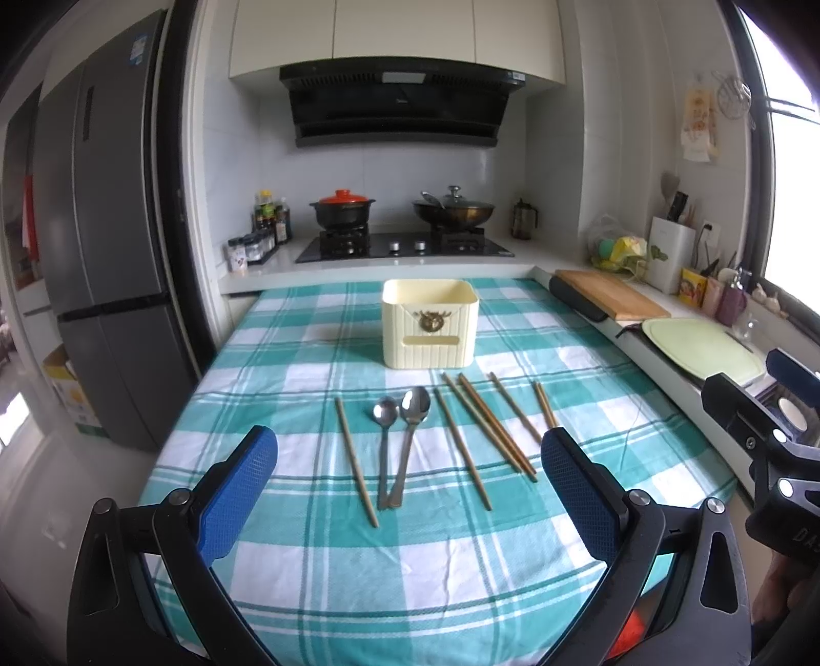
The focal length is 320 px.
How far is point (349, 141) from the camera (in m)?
1.14
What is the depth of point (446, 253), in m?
1.05
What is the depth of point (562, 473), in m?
0.09
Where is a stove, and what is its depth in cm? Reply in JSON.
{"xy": [357, 244], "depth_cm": 111.9}
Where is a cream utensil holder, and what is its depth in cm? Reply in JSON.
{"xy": [428, 317], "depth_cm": 51.0}
